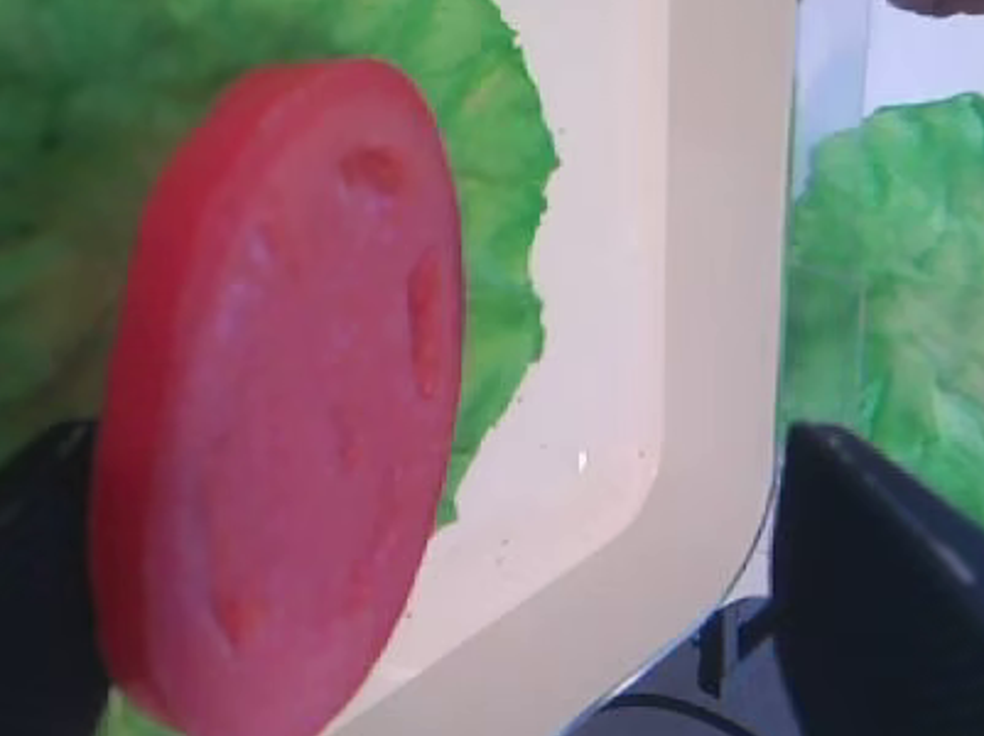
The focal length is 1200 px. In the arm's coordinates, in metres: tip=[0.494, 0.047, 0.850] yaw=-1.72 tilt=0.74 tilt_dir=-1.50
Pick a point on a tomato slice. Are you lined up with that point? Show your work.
Tomato slice: at (283, 396)
Spot straight below the gripper: (364, 425)
Error right in the picture ≈ -0.014 m
Error up in the picture ≈ 0.009 m
Picture right, in the arm's axes = (cos(yaw), sin(yaw)) = (cos(-1.72), sin(-1.72)) = (-0.149, -0.989)
Picture up, in the arm's axes = (-sin(yaw), cos(yaw)) = (0.989, -0.149)
Move = error right × picture right + error up × picture up = -0.014 × (-0.149, -0.989) + 0.009 × (0.989, -0.149) = (0.011, 0.013) m
Goal = tip + move = (0.494, 0.047) + (0.011, 0.013) = (0.505, 0.060) m
Length of the move = √(0.011² + 0.013²) = 0.017 m
Lined up (within 0.02 m)? 0.017 < 0.02, so yes
